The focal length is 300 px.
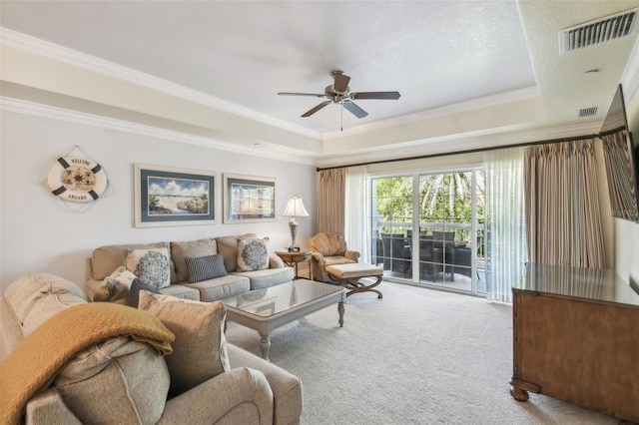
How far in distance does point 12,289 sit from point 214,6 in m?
2.32

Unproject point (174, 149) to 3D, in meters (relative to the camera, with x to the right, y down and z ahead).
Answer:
(-1.92, -0.84, 3.98)

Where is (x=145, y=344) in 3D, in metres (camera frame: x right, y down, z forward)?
(-0.58, 0.44, 1.01)

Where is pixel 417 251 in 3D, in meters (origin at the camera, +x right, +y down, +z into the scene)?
(1.66, 0.66, 5.06)

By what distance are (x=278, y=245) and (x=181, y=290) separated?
7.65 feet

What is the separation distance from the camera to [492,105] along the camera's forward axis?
3.72 metres

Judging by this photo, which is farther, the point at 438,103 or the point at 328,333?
the point at 438,103

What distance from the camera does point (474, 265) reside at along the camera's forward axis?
178 inches

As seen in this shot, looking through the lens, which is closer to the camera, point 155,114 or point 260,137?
point 155,114

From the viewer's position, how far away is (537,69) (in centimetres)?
212

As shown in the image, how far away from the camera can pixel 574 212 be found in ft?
11.6

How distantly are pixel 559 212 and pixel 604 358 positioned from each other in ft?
7.52

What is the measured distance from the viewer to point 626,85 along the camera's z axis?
7.36ft

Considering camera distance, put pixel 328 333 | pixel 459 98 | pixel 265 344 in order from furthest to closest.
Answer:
pixel 459 98 > pixel 328 333 > pixel 265 344

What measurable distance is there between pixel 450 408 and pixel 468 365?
0.65 metres

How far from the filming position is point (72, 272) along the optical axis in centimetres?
316

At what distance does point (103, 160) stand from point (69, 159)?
0.31 metres

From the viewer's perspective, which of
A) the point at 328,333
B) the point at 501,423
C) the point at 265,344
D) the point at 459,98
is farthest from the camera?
the point at 459,98

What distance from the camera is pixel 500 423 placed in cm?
187

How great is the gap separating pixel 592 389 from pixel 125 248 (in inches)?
162

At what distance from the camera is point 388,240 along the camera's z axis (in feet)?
18.0

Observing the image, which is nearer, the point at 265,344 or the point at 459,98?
the point at 265,344

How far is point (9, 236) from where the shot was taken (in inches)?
110
